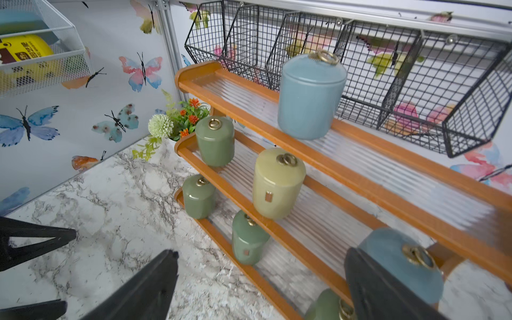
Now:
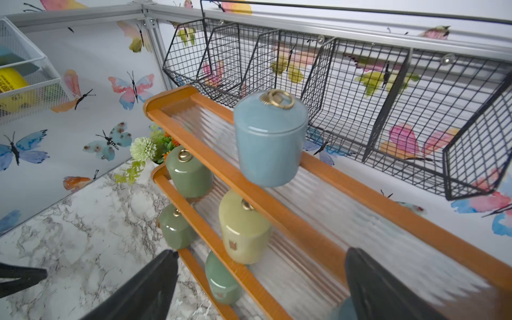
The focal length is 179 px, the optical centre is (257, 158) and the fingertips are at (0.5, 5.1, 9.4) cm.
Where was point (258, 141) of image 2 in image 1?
[308, 91]
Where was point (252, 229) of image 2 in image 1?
[287, 180]
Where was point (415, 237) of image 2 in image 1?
[434, 179]
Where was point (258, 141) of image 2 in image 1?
[307, 91]
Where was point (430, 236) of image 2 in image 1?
[446, 177]
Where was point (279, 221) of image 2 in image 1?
[322, 164]
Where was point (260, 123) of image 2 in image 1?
[310, 75]
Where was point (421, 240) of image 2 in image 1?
[439, 180]
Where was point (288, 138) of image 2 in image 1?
[333, 89]
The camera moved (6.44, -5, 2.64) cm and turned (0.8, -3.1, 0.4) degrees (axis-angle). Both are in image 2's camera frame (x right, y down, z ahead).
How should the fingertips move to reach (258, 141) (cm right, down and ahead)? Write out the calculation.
In image 1: (308, 91)
Lens distortion: small
Corrected for the turn = (308, 91) rotated by (-0.8, 3.1, -0.4) degrees = (318, 92)
Parallax in x = 318 - 258 = 60 px
Pixels from centre = 318 - 257 = 61 px
Depth = (focal length · move right - pixels from centre · move ahead) / parallax = (179 · 6.44 - 61 · 2.64) / 60 = (1152.76 - 161.04) / 60 = 991.72 / 60 = 16.5 cm
Right of the camera = (x - centre x) · depth / focal length = (258 - 257) · 16.5 / 179 = 0.1 cm
Down from the camera = (y - centre y) · depth / focal length = (141 - 158) · 16.5 / 179 = -1.6 cm
From the fingertips = (right, down, depth) - fingertips = (0.1, -1.6, 16.5) - (0.5, 5.1, 9.4) = (-0.4, -6.7, 7.1) cm
Between the fingers? no
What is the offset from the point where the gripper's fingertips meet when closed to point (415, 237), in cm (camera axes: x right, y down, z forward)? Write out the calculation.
In image 1: (434, 179)
Lens distortion: small
Corrected for the turn = (434, 179) rotated by (-0.8, 3.1, -0.4) degrees = (455, 181)
Parallax in y = 181 - 237 = -56 px
Pixels from centre = 181 - 158 = 23 px
Depth = (focal length · move down - pixels from centre · move ahead) / parallax = (179 · (-5) - 23 · 2.64) / (-56) = (-895 - 60.72) / (-56) = -955.72 / (-56) = 17.1 cm
Right of the camera ≈ 15.2 cm
Down from the camera ≈ 7.0 cm
From the fingertips = (right, down, depth) - fingertips = (15.2, 7.0, 17.1) - (0.5, 5.1, 9.4) = (14.7, 1.9, 7.7) cm
Between the fingers? no
